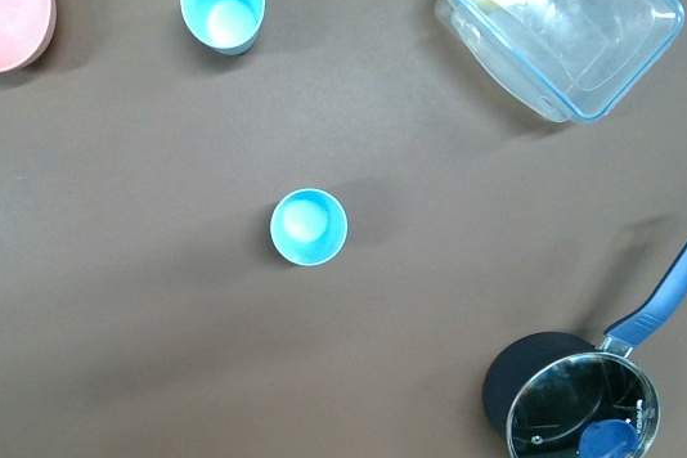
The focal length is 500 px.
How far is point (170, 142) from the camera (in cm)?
55.4
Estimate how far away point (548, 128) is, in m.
0.554
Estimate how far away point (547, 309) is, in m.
0.605
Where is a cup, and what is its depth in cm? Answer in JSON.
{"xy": [223, 16], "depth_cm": 51.7}
